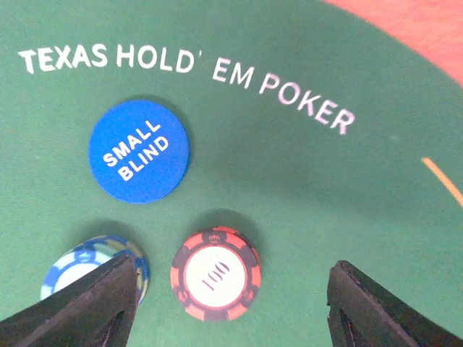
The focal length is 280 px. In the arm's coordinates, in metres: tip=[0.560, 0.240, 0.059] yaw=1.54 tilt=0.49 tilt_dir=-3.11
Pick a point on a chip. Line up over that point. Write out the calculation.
Chip: pixel (215, 267)
Where the gripper would land: (237, 253)
Gap right in the picture ~ -0.010 m
Gap up in the picture ~ -0.006 m
Picture right, in the arm's axes = (cos(yaw), sin(yaw)) = (cos(1.54), sin(1.54)) = (0.031, 1.000)
Picture up, in the arm's axes = (-sin(yaw), cos(yaw)) = (-1.000, 0.031)
Move = gap right * picture right + gap up * picture up = -0.010 * (0.031, 1.000) + (-0.006) * (-1.000, 0.031) = (0.006, -0.010) m
Target = tip + move = (0.560, 0.240) + (0.006, -0.010) = (0.566, 0.230) m
Distance to move = sqrt(0.006**2 + (-0.010)**2) = 0.012 m
Lined up already (within 0.02 m)? 0.012 < 0.02, so yes
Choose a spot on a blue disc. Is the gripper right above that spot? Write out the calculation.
Blue disc: pixel (139, 148)
Where the gripper would land: (237, 253)
Gap right in the picture ~ -0.046 m
Gap up in the picture ~ 0.047 m
Picture right, in the arm's axes = (cos(yaw), sin(yaw)) = (cos(1.54), sin(1.54)) = (0.031, 1.000)
Picture up, in the arm's axes = (-sin(yaw), cos(yaw)) = (-1.000, 0.031)
Move = gap right * picture right + gap up * picture up = -0.046 * (0.031, 1.000) + 0.047 * (-1.000, 0.031) = (-0.048, -0.045) m
Target = tip + move = (0.560, 0.240) + (-0.048, -0.045) = (0.512, 0.195) m
Distance to move = sqrt((-0.048)**2 + (-0.045)**2) = 0.066 m
Lined up (within 0.02 m)? 0.066 >= 0.02, so no
